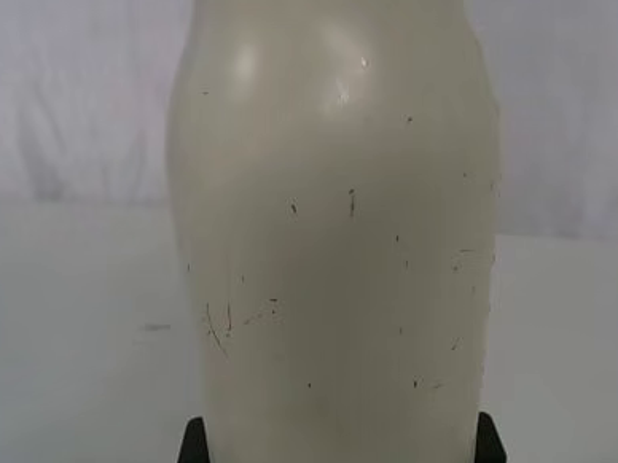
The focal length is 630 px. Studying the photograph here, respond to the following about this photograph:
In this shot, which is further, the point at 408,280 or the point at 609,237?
the point at 609,237

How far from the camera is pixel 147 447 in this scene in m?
0.300

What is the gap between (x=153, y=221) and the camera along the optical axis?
1.826ft

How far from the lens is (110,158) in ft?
2.100

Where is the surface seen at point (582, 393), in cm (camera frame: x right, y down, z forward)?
(13.3, 7.9, 30.4)

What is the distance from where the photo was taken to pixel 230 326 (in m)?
0.121

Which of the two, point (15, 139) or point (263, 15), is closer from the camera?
point (263, 15)

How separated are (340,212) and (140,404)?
0.261 m

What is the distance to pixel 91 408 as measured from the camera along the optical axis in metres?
0.331

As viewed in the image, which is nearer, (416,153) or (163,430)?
(416,153)

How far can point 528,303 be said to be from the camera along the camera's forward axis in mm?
381

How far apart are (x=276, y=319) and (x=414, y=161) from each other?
3.8cm

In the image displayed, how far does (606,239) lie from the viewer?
0.493 metres

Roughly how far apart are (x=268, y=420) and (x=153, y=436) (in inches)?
7.93

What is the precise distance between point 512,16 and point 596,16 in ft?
0.186

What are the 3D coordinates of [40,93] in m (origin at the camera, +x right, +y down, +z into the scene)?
(-0.273, -0.141, 0.638)

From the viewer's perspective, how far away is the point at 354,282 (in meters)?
0.110
